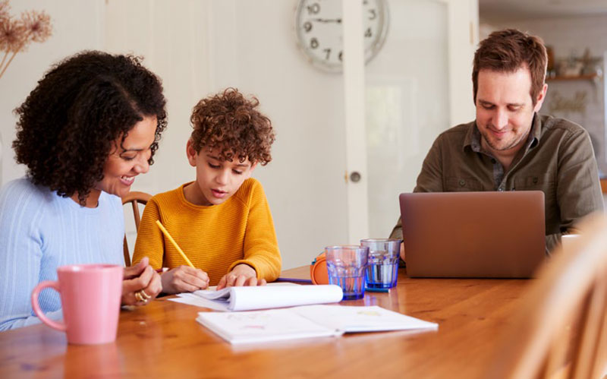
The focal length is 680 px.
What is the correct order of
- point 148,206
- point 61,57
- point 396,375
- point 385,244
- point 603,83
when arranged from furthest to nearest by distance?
point 603,83 > point 61,57 > point 148,206 > point 385,244 > point 396,375

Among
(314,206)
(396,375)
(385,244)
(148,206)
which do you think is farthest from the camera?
(314,206)

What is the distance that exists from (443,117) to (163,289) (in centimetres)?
244

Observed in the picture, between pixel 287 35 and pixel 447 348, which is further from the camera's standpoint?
pixel 287 35

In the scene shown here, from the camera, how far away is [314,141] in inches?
156

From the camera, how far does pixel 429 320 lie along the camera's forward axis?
1.00 meters

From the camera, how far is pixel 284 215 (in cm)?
402

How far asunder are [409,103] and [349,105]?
0.32m

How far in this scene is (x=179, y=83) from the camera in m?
3.84

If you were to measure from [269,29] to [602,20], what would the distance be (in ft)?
16.6

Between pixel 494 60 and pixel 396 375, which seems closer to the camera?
pixel 396 375

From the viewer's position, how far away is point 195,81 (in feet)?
13.0

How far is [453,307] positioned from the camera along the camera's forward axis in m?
1.10

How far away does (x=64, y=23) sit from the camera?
10.1ft

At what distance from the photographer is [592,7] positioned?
711cm

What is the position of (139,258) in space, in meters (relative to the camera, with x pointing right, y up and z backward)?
(-0.38, -0.16, -1.56)

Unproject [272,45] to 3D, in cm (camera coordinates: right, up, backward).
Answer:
(-18, 86, -404)

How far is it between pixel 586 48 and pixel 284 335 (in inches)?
301

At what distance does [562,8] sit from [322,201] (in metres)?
4.59

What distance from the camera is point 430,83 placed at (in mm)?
3492

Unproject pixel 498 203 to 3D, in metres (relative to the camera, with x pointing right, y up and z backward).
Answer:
(0.39, -0.03, -1.37)

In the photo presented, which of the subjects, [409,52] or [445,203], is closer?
[445,203]

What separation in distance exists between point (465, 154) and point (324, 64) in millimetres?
2042
